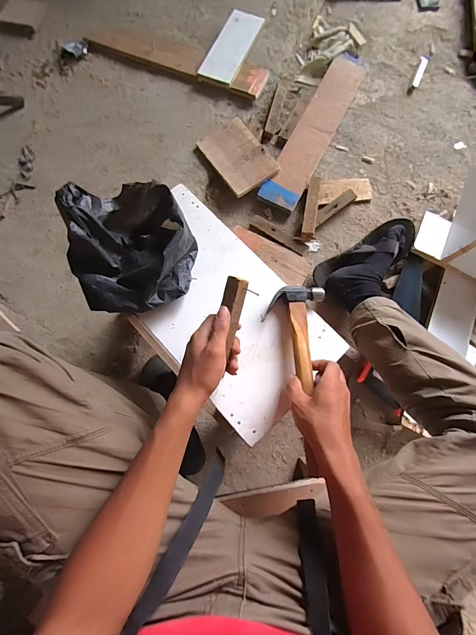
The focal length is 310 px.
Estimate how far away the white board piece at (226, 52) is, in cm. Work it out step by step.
Opposite edges: (249, 13), (212, 80)
Physical size ≈ 22.4 cm
Size in the image = sqrt((249 - 212)^2 + (80 - 13)^2) = 77 px
Distance from the camera = focal length * physical size / size in the image = 310 * 22.4 / 77 = 90.2 cm
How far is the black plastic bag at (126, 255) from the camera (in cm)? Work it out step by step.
Opposite edges: (67, 249), (198, 249)
Physical size ≈ 20.7 cm
Size in the image = 198 - 67 = 131 px
Distance from the camera = focal length * physical size / size in the image = 310 * 20.7 / 131 = 49.0 cm
